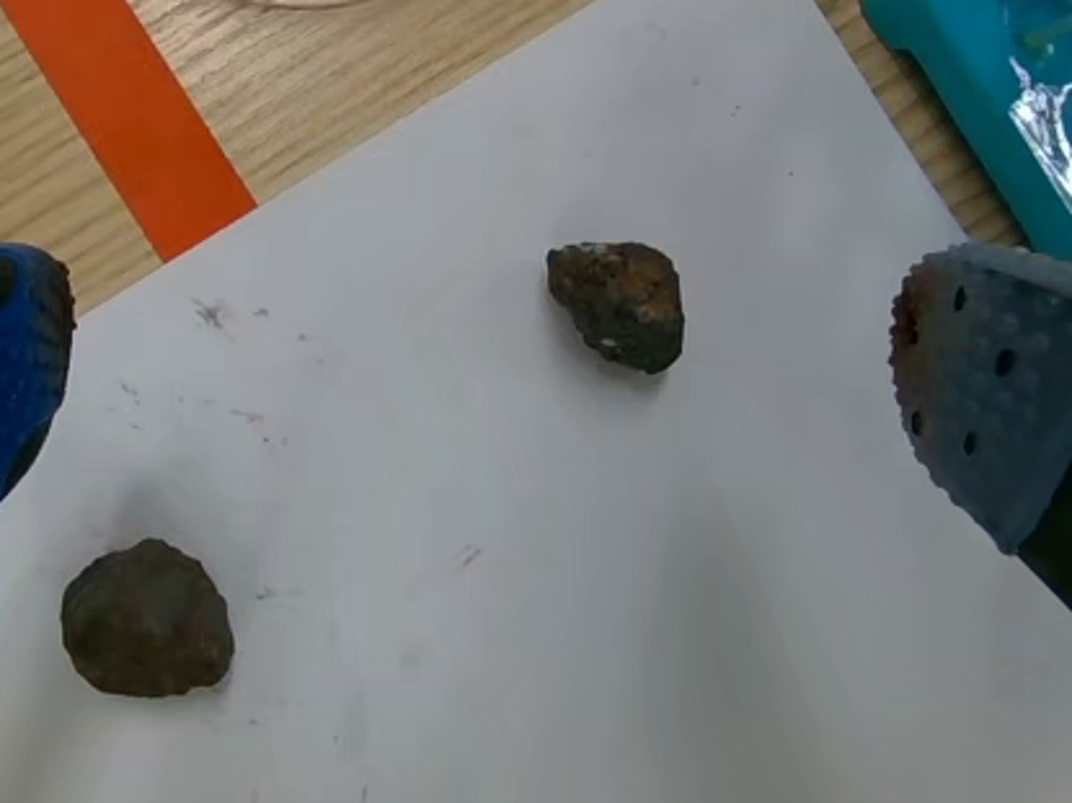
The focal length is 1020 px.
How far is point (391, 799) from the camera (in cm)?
17.8
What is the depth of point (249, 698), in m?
0.177
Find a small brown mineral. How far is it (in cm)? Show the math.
Position in the image: (145, 618)
Edges: (66, 643), (223, 600)
Size in pixels = √((223 - 66)² + (643 - 600)²) = 163 px
Physical size ≈ 2.6 cm
Depth = focal length × physical size / size in pixels = 1020 × 2.6 / 163 = 16.3 cm
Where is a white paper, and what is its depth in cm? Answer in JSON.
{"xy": [592, 631], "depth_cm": 18.6}
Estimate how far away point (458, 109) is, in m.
0.193
